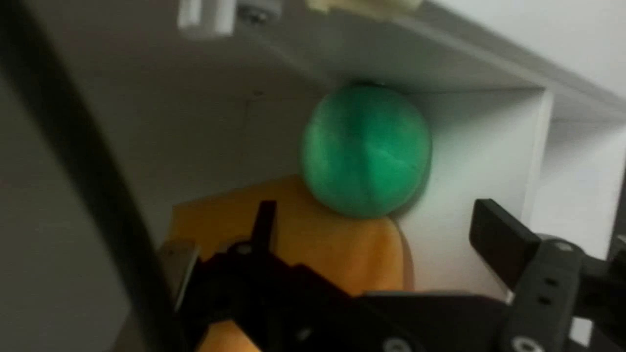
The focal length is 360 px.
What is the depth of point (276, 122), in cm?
30.9
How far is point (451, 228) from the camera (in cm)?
17.6
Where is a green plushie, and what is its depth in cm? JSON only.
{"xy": [366, 140], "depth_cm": 16.0}
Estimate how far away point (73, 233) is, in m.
0.294
